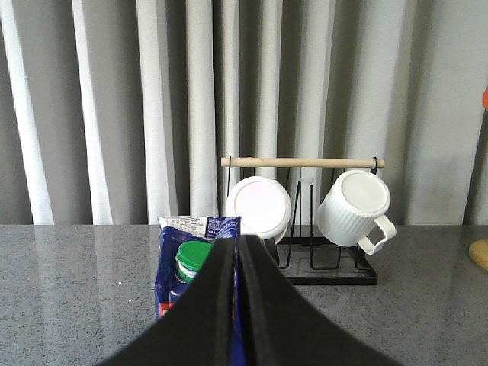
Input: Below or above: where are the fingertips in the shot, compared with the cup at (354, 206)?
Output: below
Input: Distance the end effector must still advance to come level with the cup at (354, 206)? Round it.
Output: about 0.34 m
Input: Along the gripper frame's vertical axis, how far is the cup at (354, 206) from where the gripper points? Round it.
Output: down by 0.15 m
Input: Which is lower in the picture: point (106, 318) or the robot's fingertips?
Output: point (106, 318)
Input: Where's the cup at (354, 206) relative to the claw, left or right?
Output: right
